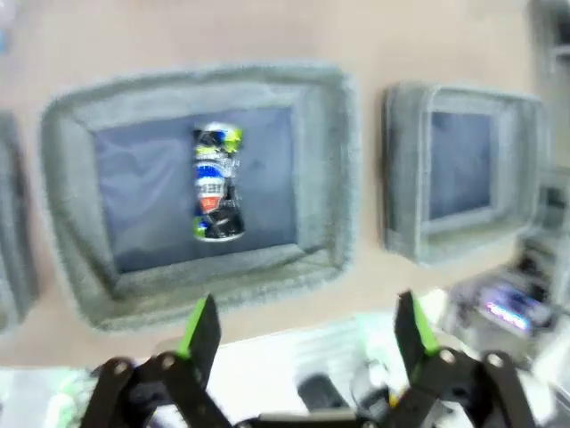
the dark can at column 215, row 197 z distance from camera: 29.4 centimetres.
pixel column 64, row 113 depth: 23.2 centimetres.
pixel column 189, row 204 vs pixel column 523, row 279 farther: Pixel column 523, row 279.
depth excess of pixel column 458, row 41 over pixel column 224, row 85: 9.2 centimetres.
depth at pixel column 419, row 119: 31.1 centimetres.
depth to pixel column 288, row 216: 37.1 centimetres.
